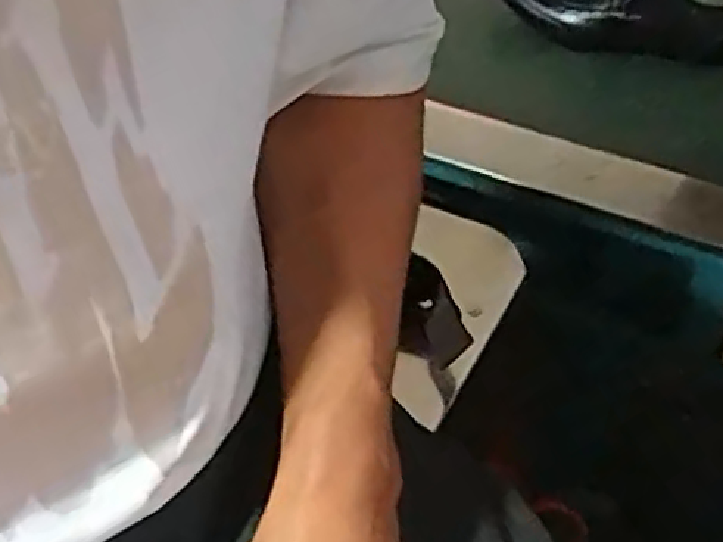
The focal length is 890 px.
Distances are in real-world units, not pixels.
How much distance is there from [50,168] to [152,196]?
34 mm

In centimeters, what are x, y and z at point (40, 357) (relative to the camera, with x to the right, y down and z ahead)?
(-9.7, 2.6, 27.3)

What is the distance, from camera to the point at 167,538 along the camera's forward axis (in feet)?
1.141

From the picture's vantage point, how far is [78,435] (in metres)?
0.295

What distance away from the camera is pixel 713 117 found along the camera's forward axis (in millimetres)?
862

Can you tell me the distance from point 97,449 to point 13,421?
38 millimetres

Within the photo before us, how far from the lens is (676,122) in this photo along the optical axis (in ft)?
2.873

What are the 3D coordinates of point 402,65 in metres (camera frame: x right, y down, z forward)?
(0.019, -0.094, 0.411)

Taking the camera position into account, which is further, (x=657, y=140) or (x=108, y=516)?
(x=657, y=140)

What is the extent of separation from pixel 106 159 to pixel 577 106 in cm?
74.4

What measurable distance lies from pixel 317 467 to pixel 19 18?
0.182 metres

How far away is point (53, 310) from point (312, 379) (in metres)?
0.110

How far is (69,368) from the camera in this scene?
0.920 feet

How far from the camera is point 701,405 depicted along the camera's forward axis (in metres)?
0.854

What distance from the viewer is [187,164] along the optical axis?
0.936ft

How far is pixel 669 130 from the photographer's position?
0.876 m

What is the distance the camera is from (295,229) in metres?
0.385

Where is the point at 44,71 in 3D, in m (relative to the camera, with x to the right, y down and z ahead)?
(-0.084, -0.053, 0.242)

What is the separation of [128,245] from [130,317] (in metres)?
0.024
